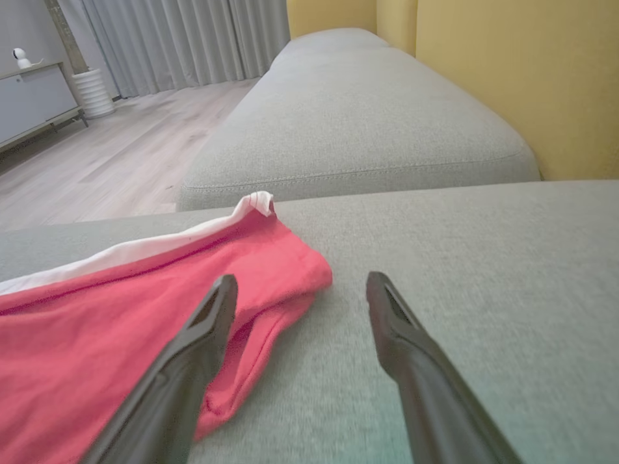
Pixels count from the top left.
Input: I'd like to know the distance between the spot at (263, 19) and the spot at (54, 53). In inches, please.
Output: approximately 71.6 in
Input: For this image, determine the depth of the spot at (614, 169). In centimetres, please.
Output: approximately 39.3 cm
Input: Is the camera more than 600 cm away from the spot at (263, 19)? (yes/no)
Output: no
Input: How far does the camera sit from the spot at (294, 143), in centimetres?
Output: approximately 51.0 cm
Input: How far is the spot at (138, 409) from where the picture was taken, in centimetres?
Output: approximately 5.9 cm
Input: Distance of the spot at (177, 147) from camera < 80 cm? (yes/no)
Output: no
